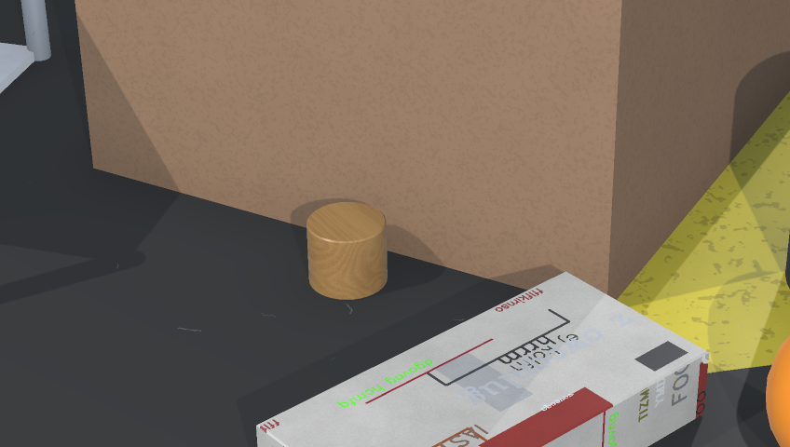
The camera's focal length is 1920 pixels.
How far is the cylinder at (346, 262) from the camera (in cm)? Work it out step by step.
Actual size: about 4.8 cm
Edges: (345, 202), (348, 299)
Size in pixels = sqrt((348 - 345)^2 + (299 - 202)^2) = 97 px
Depth = focal length * actual size / size in pixels = 1920 * 4.8 / 97 = 95.0 cm
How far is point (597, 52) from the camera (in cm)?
84.0
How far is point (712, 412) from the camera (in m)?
0.835
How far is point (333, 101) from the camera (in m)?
0.927
